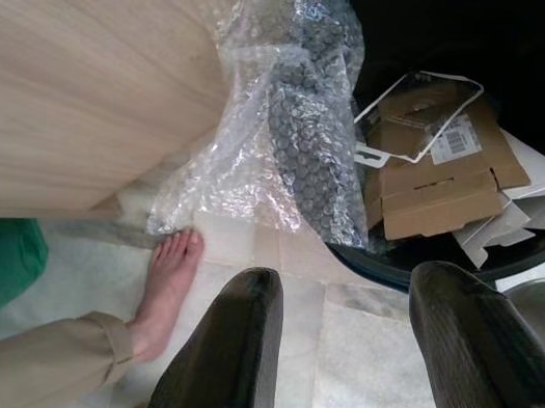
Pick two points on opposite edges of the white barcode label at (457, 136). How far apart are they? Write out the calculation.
Real span: about 4.5 cm
Opposite edges: (433, 145), (474, 131)
Span in pixels = sqrt((474 - 433)^2 + (145 - 131)^2) = 43 px
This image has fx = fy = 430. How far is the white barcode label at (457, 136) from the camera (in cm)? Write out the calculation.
Distance from the camera = focal length * real span / span in pixels = 430 * 4.5 / 43 = 45.0 cm
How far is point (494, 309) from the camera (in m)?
0.071
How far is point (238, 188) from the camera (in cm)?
34.8
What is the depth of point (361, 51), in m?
0.386
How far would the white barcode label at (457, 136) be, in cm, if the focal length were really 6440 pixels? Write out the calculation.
Distance from the camera = focal length * real span / span in pixels = 6440 * 4.5 / 43 = 674.0 cm
